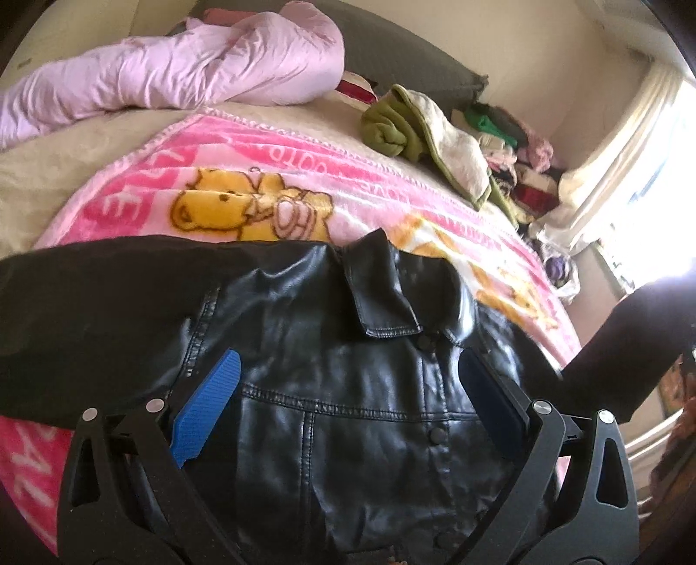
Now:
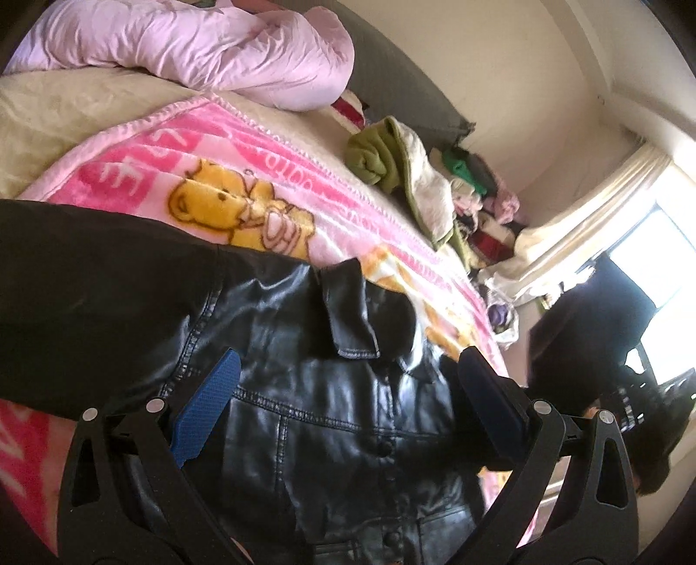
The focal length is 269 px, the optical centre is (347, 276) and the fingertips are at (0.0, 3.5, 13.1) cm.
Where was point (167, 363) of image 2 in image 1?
[170, 368]
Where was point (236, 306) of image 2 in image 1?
[241, 301]
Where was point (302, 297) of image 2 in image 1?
[322, 280]
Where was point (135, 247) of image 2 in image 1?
[135, 264]
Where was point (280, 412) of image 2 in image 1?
[304, 408]
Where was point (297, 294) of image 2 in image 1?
[315, 277]
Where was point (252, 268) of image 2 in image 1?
[255, 259]
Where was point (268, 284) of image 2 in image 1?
[274, 271]
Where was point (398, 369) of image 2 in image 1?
[446, 342]
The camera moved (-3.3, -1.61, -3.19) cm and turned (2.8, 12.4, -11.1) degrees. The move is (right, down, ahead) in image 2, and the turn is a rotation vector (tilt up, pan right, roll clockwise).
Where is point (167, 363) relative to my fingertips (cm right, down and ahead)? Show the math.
Same point in image 1: (170, 368)
Lens distortion: too large to triangulate
Depth ≈ 13.8 cm
Right of the camera ≈ -11.6 cm
Down from the camera ≈ 5.6 cm
Offset = (right, down, depth) - fingertips = (-11.6, 5.6, 13.8) - (0.0, 3.5, 13.1) = (-11.6, 2.1, 0.7) cm
Would closing now pinch that exact spot? no
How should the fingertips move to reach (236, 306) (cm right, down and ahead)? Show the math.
Same point in image 1: (241, 301)
Lens distortion: small
With the camera's turn undone = (241, 301) rotated by (-2.8, -12.4, 11.1) degrees = (161, 288)
Parallax in x = 161 - 236 = -75 px
Pixels from centre = 161 - 347 = -186 px
Depth = (focal length × move right - pixels from centre × move ahead) / parallax = (269 × (-3.3) - (-186) × (-3.19)) / (-75) = (-887.7 - 593.34) / (-75) = -1481.04 / (-75) = 19.7 cm
Right of the camera ≈ -8.7 cm
Down from the camera ≈ 2.3 cm
Offset = (right, down, depth) - fingertips = (-8.7, 2.3, 19.7) - (0.0, 3.5, 13.1) = (-8.7, -1.2, 6.6) cm
Would closing now pinch that exact spot? no
